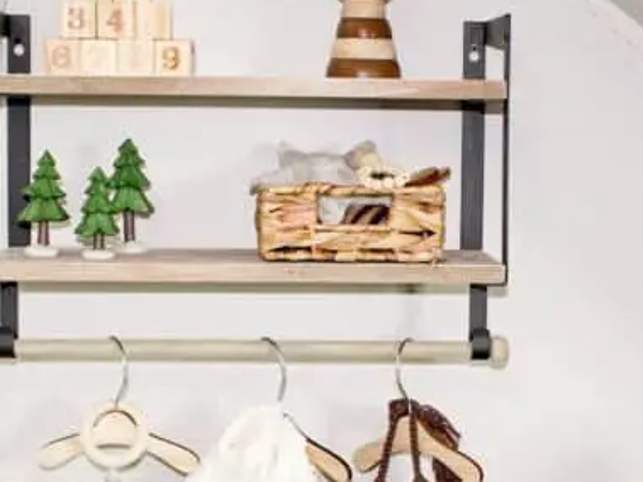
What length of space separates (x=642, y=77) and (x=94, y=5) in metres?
0.65

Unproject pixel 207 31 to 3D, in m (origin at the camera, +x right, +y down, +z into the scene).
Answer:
(-0.13, -0.24, 2.01)

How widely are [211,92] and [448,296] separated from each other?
0.42m

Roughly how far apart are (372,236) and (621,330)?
15.5 inches

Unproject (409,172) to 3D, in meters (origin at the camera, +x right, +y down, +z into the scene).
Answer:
(0.10, -0.07, 1.84)

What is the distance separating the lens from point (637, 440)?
6.63 ft

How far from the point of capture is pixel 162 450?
1944mm

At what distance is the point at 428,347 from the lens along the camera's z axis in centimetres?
197

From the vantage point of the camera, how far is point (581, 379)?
202 cm

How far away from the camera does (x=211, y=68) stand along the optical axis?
2.01m

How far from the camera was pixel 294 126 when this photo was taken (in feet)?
6.58

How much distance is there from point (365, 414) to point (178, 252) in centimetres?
30

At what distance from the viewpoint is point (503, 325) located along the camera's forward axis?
202 centimetres

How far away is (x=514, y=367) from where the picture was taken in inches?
79.4

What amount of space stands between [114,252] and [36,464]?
12.6 inches

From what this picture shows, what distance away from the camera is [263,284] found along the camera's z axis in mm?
1991

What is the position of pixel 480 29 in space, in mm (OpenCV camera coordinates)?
(182, -241, 1937)

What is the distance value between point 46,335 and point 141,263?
30 cm
